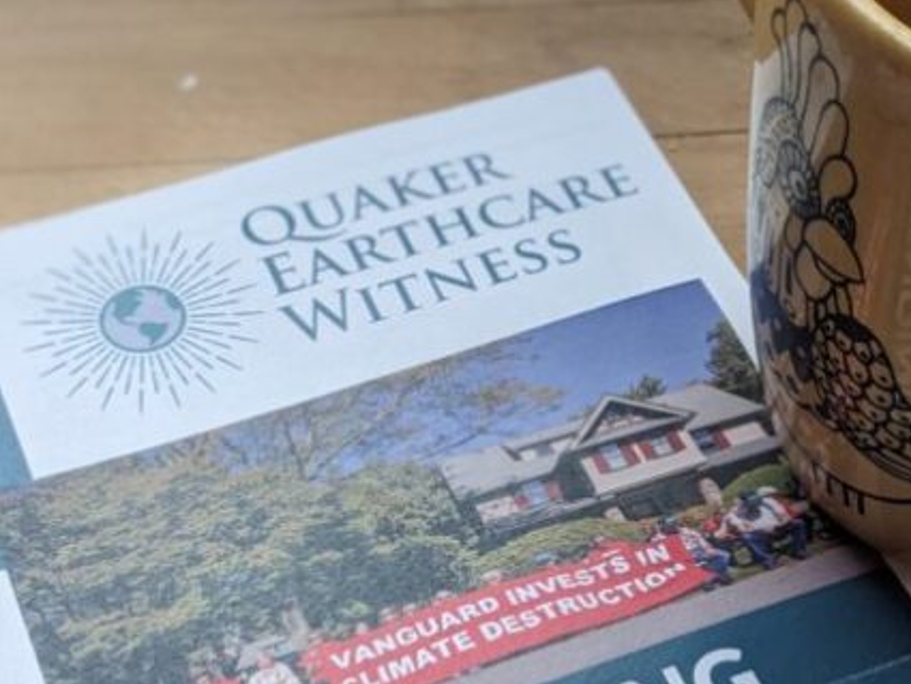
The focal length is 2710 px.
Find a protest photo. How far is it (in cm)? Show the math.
Position in the image: (399, 534)
Edge pixels: (39, 650), (766, 419)
Apparent size = √((766 − 39)² + (650 − 419)²) = 763 px
Actual size ≈ 12.5 cm
Depth = focal length × actual size ÷ apparent size = 2710 × 12.5 ÷ 763 = 44.4 cm
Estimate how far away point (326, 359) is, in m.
0.467
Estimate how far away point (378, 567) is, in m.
0.441
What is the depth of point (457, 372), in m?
0.464
